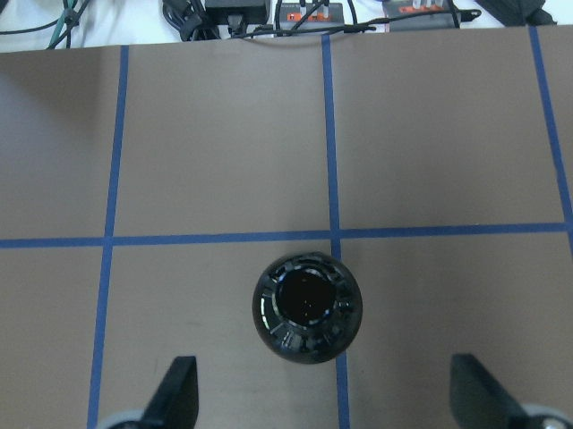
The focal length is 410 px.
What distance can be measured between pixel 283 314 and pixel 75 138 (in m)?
0.36

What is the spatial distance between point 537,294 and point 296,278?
0.29 meters

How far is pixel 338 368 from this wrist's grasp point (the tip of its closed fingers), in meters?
0.26

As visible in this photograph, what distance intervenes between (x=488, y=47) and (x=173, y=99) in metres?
0.37

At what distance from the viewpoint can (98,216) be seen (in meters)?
0.44

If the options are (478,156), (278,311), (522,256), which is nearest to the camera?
(278,311)

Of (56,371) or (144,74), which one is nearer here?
(56,371)

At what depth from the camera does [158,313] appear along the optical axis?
1.364 feet

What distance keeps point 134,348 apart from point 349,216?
0.25 metres

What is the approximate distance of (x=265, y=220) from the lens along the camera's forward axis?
435 mm

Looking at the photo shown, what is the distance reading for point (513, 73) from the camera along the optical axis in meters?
0.47

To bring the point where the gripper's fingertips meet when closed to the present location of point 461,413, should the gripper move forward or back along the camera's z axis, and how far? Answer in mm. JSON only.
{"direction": "back", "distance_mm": 23}

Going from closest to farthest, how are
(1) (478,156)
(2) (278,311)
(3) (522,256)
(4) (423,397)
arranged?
(2) (278,311), (4) (423,397), (3) (522,256), (1) (478,156)

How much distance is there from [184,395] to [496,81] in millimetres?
472

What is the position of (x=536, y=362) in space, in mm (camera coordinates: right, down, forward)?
(234, 141, 391)

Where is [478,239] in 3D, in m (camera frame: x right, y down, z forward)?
(0.191, 0.027, 0.422)

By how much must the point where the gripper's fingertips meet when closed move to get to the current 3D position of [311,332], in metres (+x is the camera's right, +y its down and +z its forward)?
(0.000, 0.012, 0.084)

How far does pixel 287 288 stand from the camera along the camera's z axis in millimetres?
248

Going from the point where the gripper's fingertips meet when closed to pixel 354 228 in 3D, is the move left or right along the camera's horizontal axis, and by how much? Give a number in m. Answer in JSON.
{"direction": "right", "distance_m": 0.055}

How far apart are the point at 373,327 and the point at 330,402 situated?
8.1 centimetres

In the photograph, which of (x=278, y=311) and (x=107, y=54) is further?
(x=107, y=54)

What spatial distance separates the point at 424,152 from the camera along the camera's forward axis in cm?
44.6

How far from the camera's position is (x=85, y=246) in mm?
436

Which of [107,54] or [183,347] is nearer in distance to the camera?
[183,347]

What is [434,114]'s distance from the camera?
45.6cm

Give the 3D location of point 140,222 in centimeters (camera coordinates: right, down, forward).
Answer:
(-16.0, 0.9, 44.0)

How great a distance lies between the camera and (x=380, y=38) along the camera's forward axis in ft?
1.58
